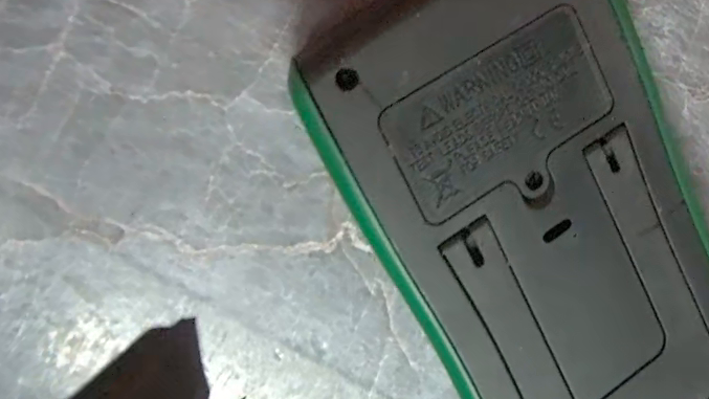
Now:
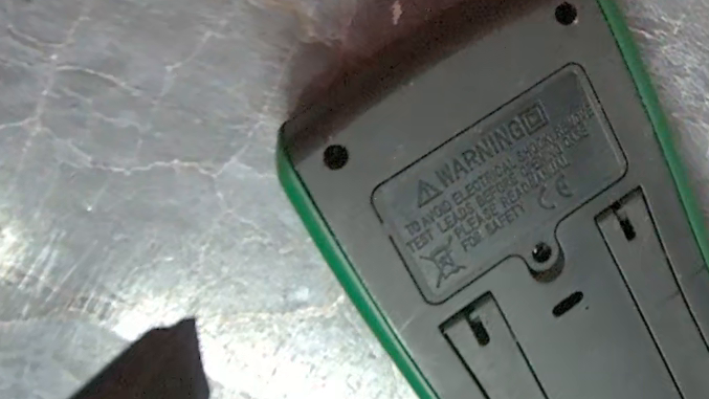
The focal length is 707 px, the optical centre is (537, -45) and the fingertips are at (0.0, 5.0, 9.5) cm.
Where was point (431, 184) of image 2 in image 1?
[434, 110]
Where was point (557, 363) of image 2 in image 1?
[547, 288]
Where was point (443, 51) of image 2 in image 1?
out of view
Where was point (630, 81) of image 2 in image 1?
[617, 24]
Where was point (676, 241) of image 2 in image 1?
[656, 177]
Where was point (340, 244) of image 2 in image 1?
[348, 162]
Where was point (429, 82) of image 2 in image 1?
[434, 14]
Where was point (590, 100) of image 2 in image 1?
[580, 39]
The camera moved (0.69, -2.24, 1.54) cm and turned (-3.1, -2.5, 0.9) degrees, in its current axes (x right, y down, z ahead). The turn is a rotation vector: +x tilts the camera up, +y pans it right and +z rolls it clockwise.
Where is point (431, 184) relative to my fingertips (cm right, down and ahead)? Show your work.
Same point in image 1: (434, 110)
Lens distortion: small
With the camera's turn undone = (434, 110) rotated by (3.1, 2.5, -0.9) degrees = (468, 71)
Shift in y = 71 − 184 = -113 px
Pixels from centre = 71 − (-45) = 116 px
Depth = (focal length × move down − pixels from centre × move ahead) ÷ shift = (707 × (-2.24) − 116 × 1.54) ÷ (-113) = (-1583.68 − 178.64) ÷ (-113) = -1762.32 ÷ (-113) = 15.6 cm
Right of the camera ≈ -2.3 cm
Down from the camera ≈ 4.7 cm
From the fingertips = (right, down, depth) − fingertips = (-2.3, 4.7, 15.6) − (0.0, 5.0, 9.5) = (-2.3, -0.3, 6.1) cm
Would the fingertips close on that exact spot? no
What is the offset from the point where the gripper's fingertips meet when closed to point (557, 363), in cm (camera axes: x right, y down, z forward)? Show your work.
Same point in image 1: (547, 288)
Lens distortion: small
With the camera's turn undone = (547, 288) rotated by (3.1, 2.5, -0.9) degrees = (582, 242)
Shift in y = 242 − 363 = -121 px
Pixels from centre = 242 − (-45) = 287 px
Depth = (focal length × move down − pixels from centre × move ahead) ÷ shift = (707 × (-2.24) − 287 × 1.54) ÷ (-121) = (-1583.68 − 441.98) ÷ (-121) = -2025.66 ÷ (-121) = 16.7 cm
Right of the camera ≈ 0.5 cm
Down from the camera ≈ 9.0 cm
From the fingertips = (right, down, depth) − fingertips = (0.5, 9.0, 16.7) − (0.0, 5.0, 9.5) = (0.5, 4.0, 7.2) cm
Would the fingertips close on that exact spot? no
